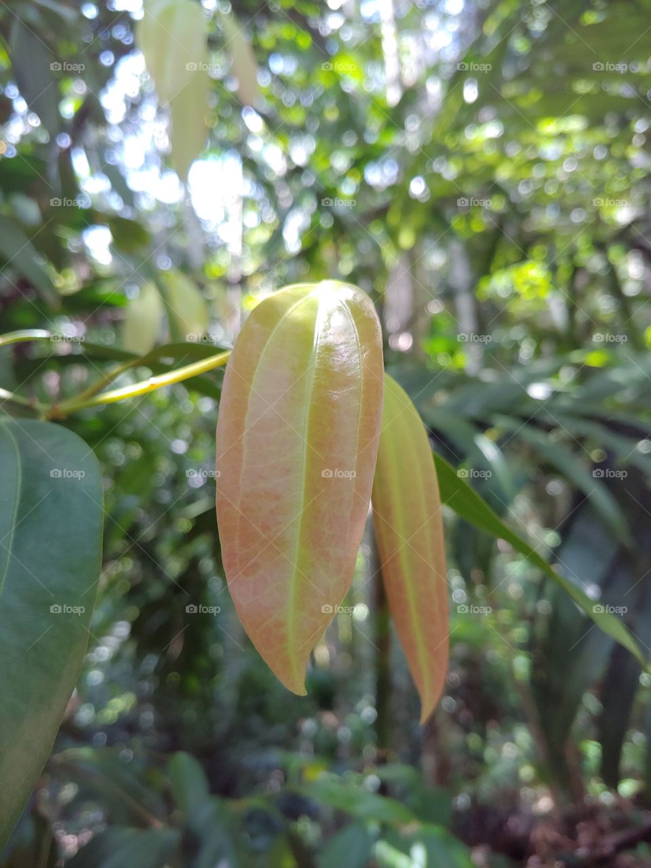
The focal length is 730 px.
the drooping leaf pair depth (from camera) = 176 mm
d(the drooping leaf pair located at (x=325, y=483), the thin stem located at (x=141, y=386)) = 81 mm
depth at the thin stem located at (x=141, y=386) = 227 mm
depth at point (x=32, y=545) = 191 mm
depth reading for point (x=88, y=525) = 194 mm
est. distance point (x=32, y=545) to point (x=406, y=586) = 105 mm
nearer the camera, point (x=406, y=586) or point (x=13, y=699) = point (x=13, y=699)
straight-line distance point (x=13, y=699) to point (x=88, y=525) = 46 mm
